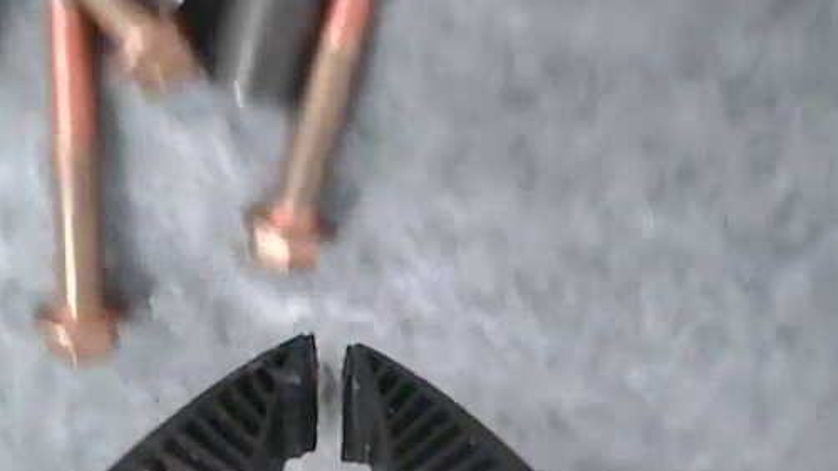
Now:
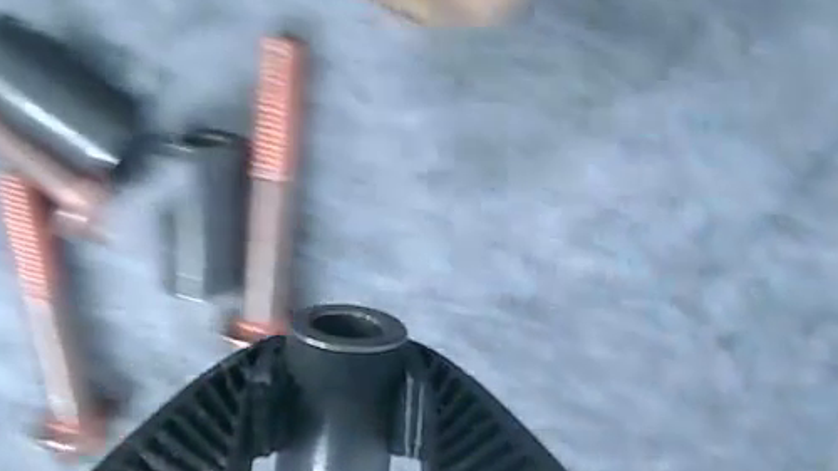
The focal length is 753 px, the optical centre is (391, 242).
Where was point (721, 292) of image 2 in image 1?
[789, 279]
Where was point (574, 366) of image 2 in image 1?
[623, 335]
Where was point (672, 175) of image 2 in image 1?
[768, 139]
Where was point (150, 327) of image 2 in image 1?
[179, 216]
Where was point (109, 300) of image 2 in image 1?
[142, 177]
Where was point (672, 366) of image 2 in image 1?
[726, 351]
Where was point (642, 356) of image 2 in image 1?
[697, 335]
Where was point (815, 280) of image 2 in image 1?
out of view
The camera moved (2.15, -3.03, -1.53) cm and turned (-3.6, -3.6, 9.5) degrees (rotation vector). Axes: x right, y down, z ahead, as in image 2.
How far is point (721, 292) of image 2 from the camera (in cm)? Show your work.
In image 1: (789, 279)
Lens distortion: small
With the camera's turn undone = (789, 279) rotated by (3.6, 3.6, -9.5) degrees = (849, 160)
Parallax in y = 160 - 292 = -132 px
Pixels from centre = 160 - 242 = -82 px
Depth = (focal length * move down - pixels from centre * move ahead) / parallax = (753 * (-3.03) - (-82) * (-1.53)) / (-132) = (-2281.59 - 125.46) / (-132) = -2407.05 / (-132) = 18.2 cm
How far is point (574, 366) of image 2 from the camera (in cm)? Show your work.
In image 1: (623, 335)
Lens distortion: small
With the camera's turn undone = (623, 335) rotated by (3.6, 3.6, -9.5) degrees = (683, 245)
Parallax in y = 245 - 366 = -121 px
Pixels from centre = 245 - 242 = 3 px
Depth = (focal length * move down - pixels from centre * move ahead) / parallax = (753 * (-3.03) - 3 * (-1.53)) / (-121) = (-2281.59 - (-4.59)) / (-121) = -2277 / (-121) = 18.8 cm
